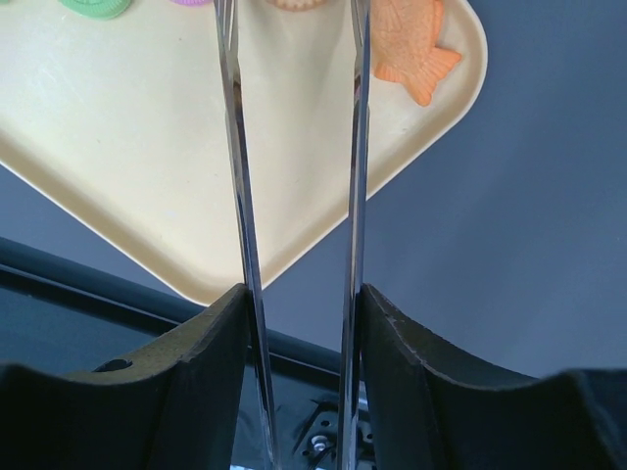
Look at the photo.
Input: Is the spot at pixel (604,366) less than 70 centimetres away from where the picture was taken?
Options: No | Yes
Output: Yes
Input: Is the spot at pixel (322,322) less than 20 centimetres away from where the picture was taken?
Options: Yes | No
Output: No
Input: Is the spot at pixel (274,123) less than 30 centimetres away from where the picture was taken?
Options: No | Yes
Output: Yes
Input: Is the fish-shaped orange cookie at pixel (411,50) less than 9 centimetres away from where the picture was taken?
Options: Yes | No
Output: No
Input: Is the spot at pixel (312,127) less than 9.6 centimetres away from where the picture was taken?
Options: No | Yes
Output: No
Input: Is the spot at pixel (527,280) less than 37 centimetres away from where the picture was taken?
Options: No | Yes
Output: Yes
